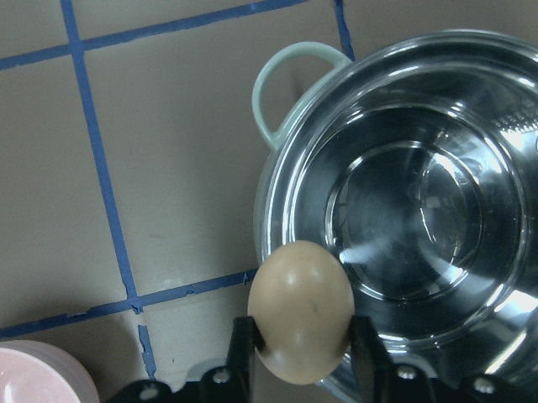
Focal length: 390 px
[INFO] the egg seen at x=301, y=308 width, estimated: 0.038 m
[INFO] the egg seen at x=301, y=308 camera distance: 0.141 m
